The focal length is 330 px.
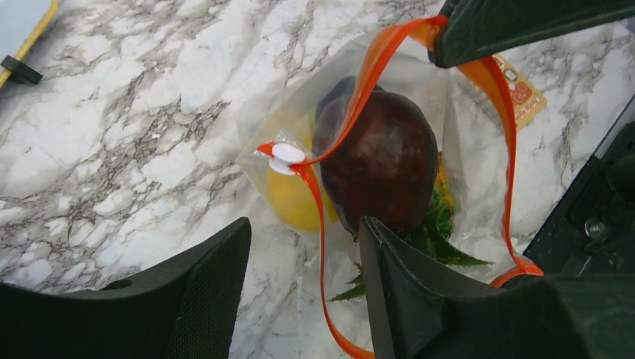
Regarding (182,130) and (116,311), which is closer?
(116,311)

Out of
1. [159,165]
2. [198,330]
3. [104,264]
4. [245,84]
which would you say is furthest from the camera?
[245,84]

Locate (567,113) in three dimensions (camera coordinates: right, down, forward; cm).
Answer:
(34.9, -9.9, 45.3)

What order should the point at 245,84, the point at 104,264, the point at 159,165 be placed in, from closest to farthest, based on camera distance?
the point at 104,264, the point at 159,165, the point at 245,84

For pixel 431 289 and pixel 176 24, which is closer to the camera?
pixel 431 289

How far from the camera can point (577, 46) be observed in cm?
49.0

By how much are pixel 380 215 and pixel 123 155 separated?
30.4 cm

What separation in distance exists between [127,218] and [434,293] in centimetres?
35.2

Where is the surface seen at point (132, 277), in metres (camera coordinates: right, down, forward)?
(-0.047, 0.024, 0.080)

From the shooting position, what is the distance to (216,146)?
1.212 feet

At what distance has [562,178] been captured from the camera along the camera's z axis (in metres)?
0.422

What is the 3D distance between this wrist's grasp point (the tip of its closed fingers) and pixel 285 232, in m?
0.210

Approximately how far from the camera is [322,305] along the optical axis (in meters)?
0.338

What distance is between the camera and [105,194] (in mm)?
338

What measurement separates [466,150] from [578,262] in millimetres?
189

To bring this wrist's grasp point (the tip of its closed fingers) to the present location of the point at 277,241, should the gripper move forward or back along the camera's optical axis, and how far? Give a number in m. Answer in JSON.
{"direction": "forward", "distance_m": 0.201}

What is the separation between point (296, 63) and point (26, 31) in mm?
290

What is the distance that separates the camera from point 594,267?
388 millimetres

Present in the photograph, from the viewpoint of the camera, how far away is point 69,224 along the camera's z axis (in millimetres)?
325

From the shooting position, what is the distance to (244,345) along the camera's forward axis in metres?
0.317

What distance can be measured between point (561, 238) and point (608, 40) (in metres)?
0.344

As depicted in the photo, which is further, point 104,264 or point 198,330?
point 104,264

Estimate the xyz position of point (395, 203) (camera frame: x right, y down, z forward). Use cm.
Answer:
(4.2, 1.1, 18.3)

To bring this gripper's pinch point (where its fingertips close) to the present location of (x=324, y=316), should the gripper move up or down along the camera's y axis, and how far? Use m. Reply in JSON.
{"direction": "down", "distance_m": 0.120}

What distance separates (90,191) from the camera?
1.104 feet

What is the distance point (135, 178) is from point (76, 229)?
0.245ft

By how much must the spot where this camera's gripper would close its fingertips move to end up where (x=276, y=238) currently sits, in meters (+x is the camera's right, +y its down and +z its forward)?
(-0.040, 0.041, 0.201)
